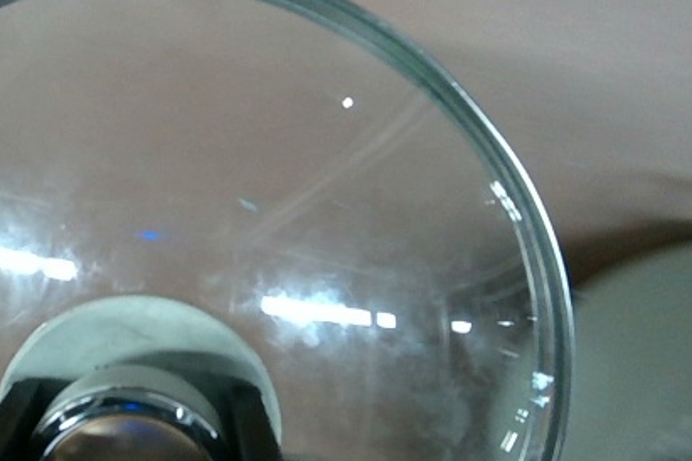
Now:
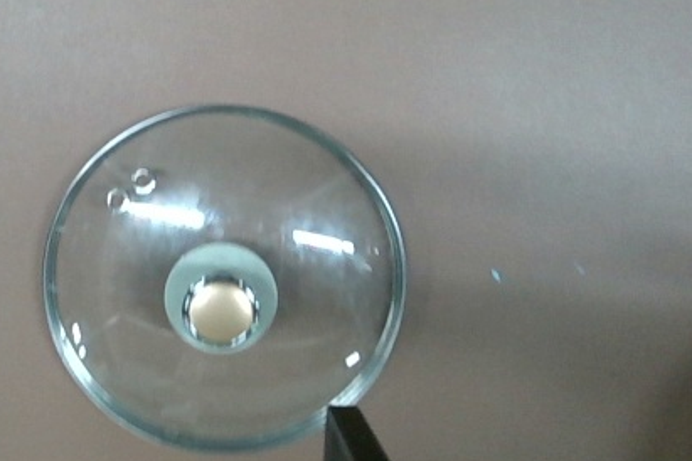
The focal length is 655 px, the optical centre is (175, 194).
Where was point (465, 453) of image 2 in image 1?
hidden
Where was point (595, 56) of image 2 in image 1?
out of view
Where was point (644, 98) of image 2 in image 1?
[408, 11]
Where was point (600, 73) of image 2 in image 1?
out of view
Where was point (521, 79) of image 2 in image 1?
out of view
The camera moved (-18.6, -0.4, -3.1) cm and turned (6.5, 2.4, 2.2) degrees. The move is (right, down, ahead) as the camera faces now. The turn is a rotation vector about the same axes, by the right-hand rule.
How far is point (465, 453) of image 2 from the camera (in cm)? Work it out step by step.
In image 1: hidden, so can't triangulate
Depth by eye ~ 45.2 cm
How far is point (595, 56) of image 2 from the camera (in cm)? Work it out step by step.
In image 1: out of view, so can't triangulate
Depth by eye ~ 40.8 cm
